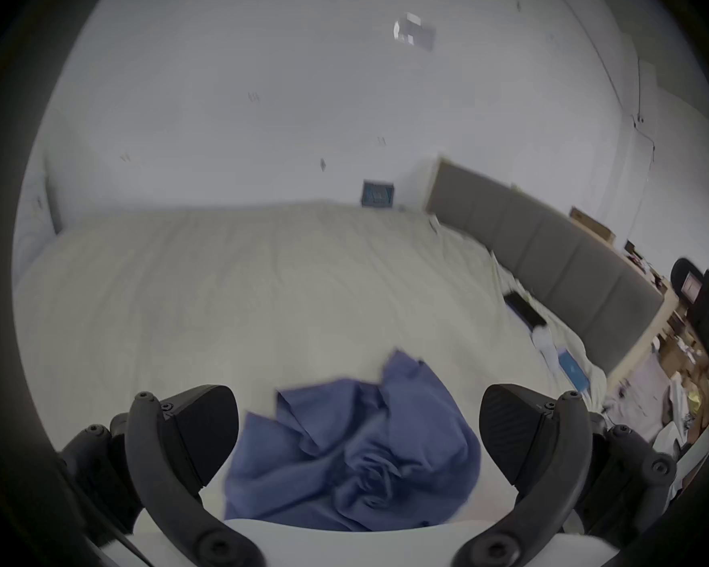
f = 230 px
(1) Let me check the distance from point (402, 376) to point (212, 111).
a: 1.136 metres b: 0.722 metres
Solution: a
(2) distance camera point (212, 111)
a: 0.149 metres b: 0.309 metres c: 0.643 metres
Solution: c
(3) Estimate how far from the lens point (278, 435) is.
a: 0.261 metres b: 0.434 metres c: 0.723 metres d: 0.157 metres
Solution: a
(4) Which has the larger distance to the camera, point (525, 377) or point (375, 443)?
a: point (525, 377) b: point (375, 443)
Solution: a
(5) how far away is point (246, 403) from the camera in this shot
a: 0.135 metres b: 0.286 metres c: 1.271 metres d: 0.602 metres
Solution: b
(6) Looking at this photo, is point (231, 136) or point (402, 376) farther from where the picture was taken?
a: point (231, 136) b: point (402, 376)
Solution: a
